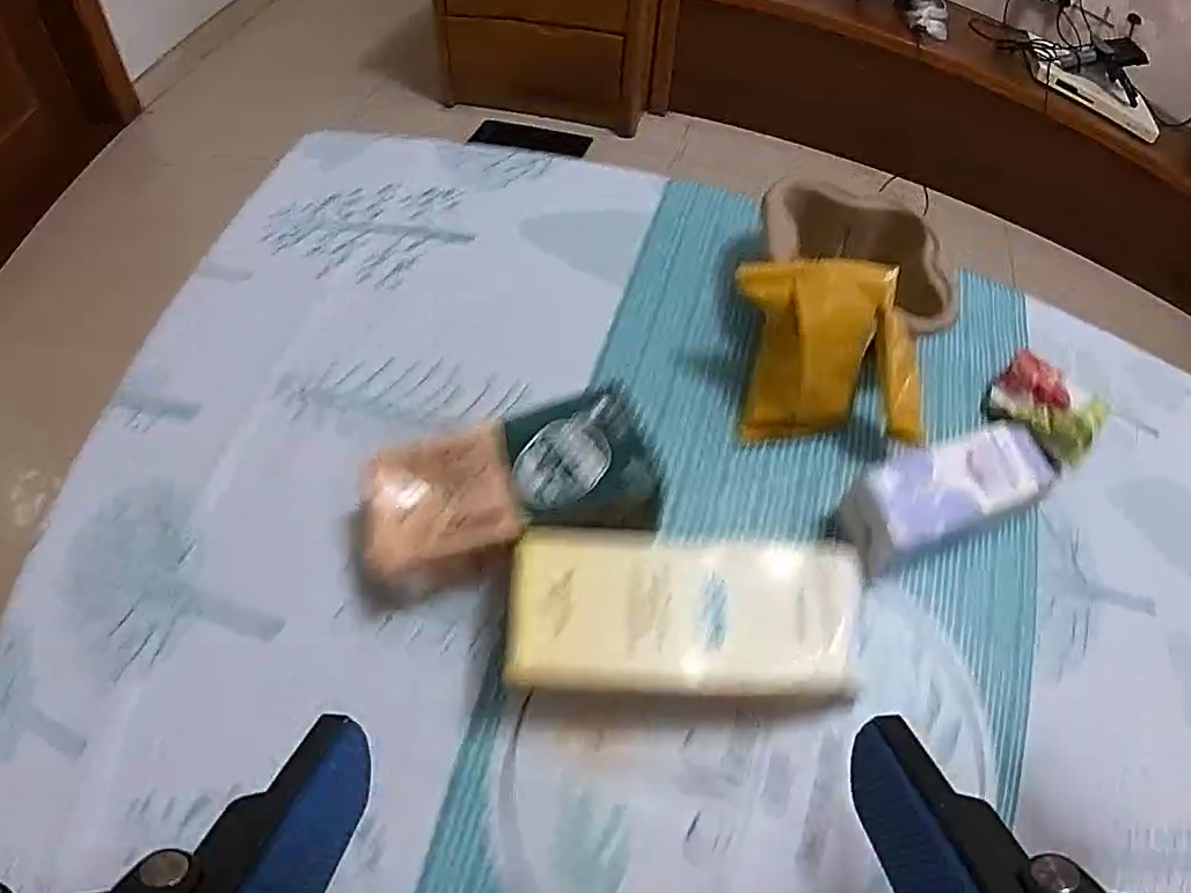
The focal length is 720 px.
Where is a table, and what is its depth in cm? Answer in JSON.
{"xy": [165, 402], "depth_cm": 30.6}
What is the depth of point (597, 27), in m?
1.145
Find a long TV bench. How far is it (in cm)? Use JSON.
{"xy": [951, 66], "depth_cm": 106.8}
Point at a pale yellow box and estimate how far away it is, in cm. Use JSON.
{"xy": [680, 613], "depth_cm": 23.3}
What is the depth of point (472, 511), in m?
0.253
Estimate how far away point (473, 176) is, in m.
0.372
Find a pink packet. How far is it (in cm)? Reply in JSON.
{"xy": [441, 506], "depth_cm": 25.3}
